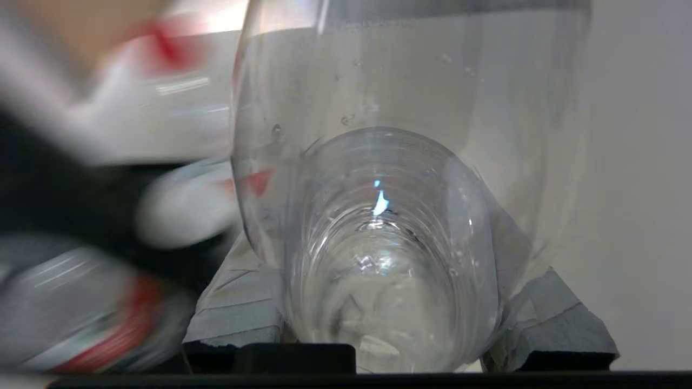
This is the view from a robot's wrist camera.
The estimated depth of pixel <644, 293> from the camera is 28.7 centimetres.
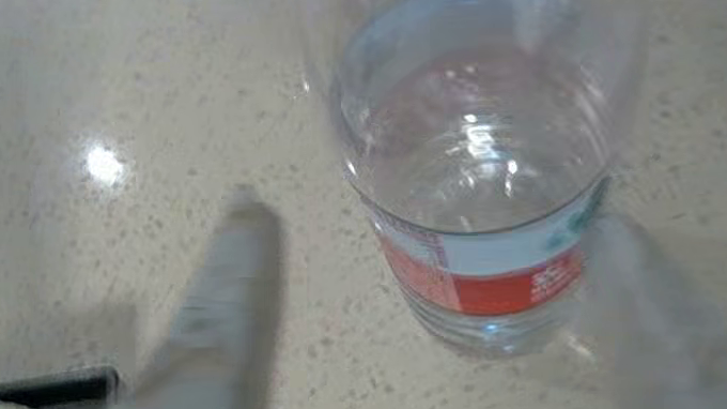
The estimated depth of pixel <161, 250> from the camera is 28.3 centimetres.
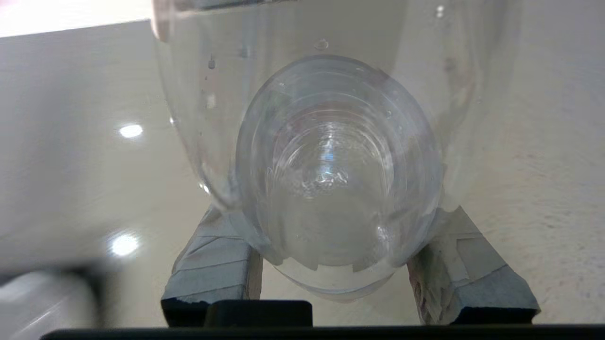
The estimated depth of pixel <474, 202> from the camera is 25.9 centimetres.
